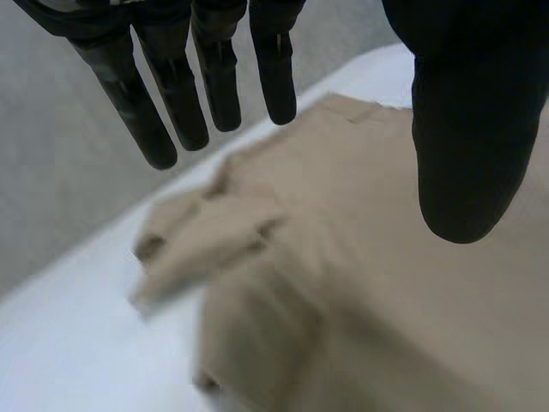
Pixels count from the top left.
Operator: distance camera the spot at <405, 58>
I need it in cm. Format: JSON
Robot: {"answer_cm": 78}
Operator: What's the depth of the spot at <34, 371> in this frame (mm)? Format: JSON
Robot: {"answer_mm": 414}
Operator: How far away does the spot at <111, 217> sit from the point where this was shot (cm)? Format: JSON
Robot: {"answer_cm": 69}
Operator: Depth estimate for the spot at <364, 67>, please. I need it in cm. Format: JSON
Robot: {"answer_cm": 88}
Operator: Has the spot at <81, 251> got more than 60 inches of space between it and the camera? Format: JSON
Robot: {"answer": false}
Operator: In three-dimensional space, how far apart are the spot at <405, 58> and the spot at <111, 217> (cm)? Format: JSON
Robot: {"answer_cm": 75}
